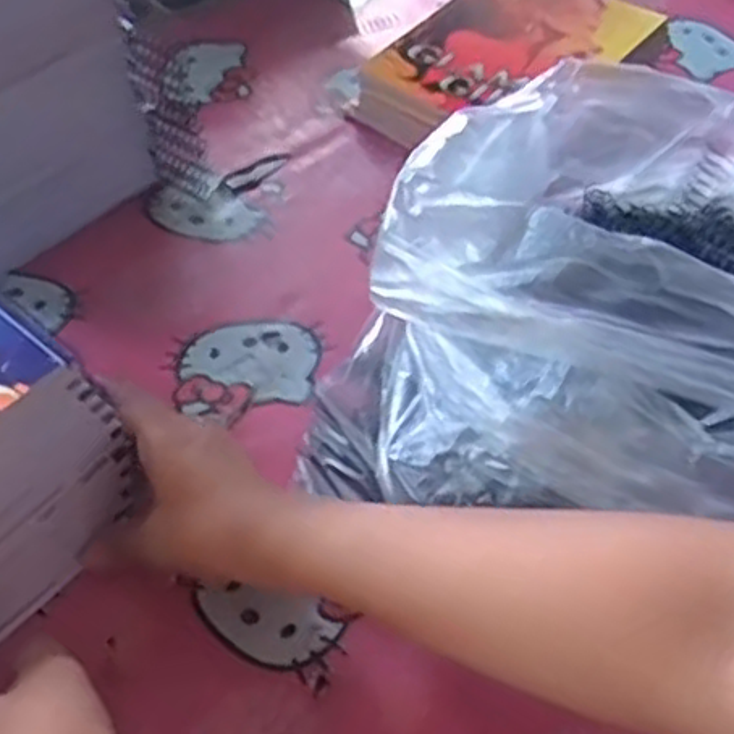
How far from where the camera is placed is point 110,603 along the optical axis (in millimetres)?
483

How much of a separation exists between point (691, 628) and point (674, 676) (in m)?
0.017

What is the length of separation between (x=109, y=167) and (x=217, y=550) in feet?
1.037

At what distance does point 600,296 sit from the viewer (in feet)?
1.289

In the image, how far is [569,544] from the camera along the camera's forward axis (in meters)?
0.357

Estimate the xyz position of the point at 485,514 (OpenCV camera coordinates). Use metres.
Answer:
(0.048, 0.059, 0.395)

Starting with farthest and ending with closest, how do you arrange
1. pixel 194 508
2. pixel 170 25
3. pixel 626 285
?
pixel 170 25 > pixel 194 508 > pixel 626 285

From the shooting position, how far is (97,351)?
589mm

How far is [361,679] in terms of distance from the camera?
0.461 metres

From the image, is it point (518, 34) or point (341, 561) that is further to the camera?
point (518, 34)

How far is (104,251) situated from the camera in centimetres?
64.8

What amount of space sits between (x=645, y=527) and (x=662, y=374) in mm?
75

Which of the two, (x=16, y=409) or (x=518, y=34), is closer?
(x=16, y=409)

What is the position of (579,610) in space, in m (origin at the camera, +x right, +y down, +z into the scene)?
(0.074, 0.085, 0.345)

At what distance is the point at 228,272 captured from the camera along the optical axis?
641 millimetres

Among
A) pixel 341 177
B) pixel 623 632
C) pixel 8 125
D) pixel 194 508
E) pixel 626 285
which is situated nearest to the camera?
pixel 623 632

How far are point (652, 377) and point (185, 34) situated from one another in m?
0.555

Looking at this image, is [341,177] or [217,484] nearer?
[217,484]

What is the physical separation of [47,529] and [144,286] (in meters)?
0.206

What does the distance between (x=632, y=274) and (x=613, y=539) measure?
4.17 inches

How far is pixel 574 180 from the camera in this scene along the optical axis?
1.954 ft

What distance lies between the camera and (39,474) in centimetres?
45.5

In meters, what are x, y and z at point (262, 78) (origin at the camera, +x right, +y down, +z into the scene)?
(-0.081, -0.224, 0.773)
